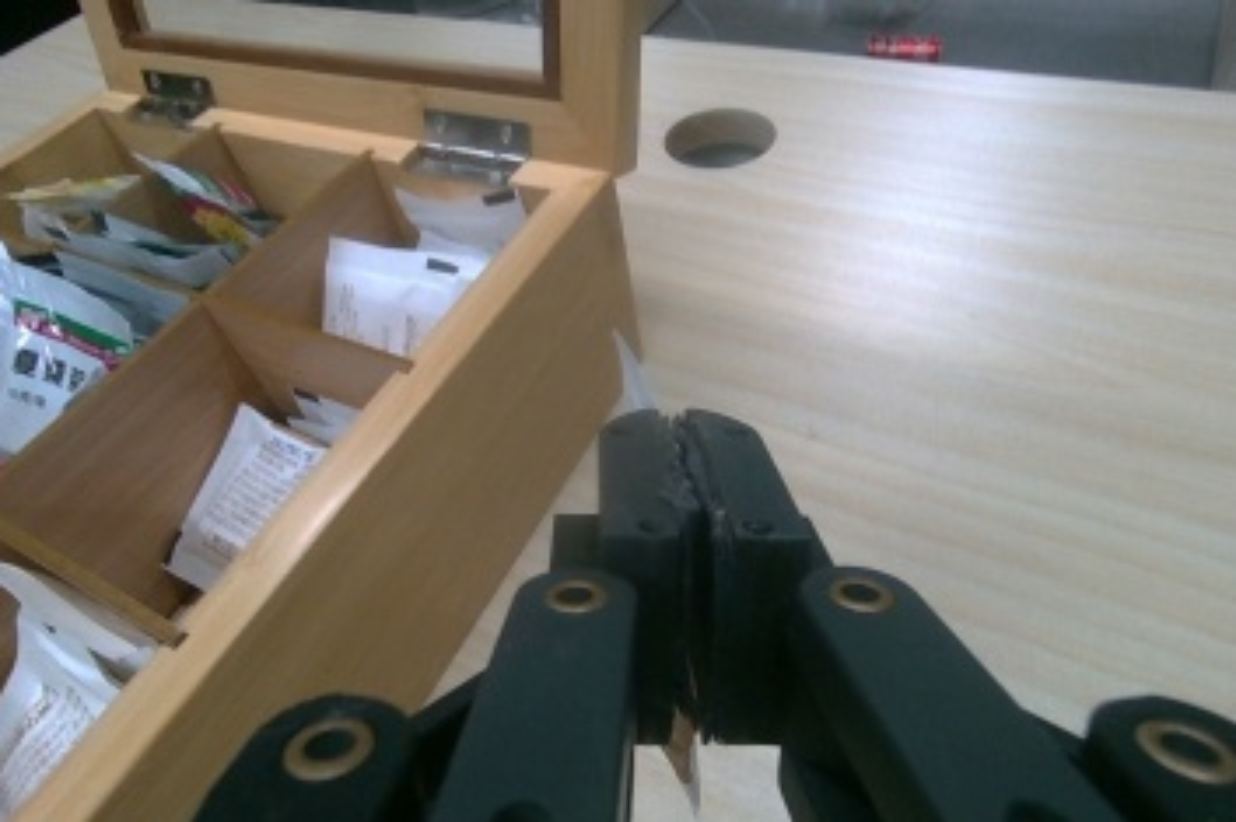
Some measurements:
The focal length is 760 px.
The side of the image the packet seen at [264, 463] must move toward to reach the hinge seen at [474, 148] is the right.
In this shot, the vertical image direction of the smooth wooden box seen at [341, 610] with respect to the packet is down.
The packet is the target; the vertical direction the hinge needs to travel in the image is down.
